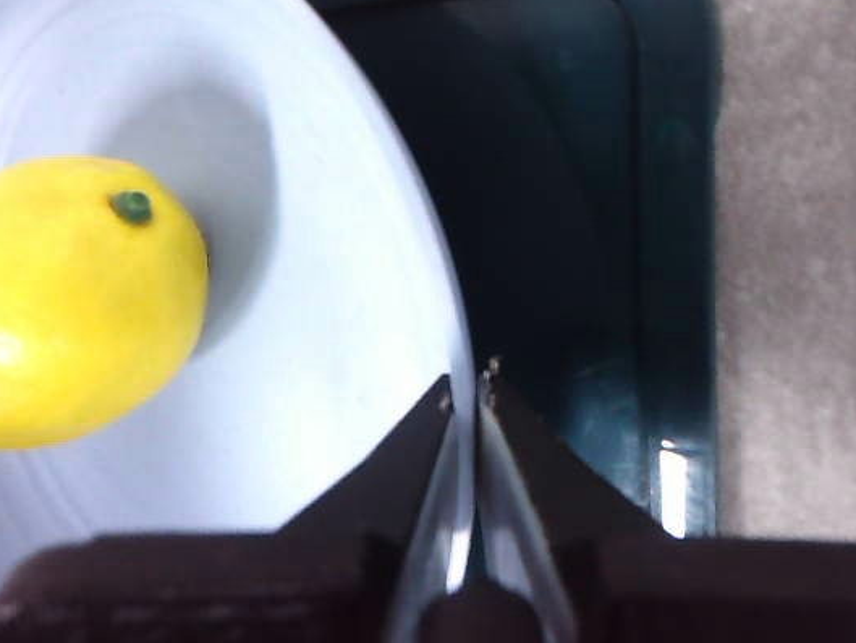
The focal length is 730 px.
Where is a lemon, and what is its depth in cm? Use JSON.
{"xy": [76, 261], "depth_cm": 13.3}
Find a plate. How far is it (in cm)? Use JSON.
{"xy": [117, 28], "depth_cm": 16.3}
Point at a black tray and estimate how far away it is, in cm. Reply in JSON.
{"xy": [538, 52], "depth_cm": 13.5}
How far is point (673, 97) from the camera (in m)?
0.123
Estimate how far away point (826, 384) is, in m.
0.125
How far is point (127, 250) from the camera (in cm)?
13.8
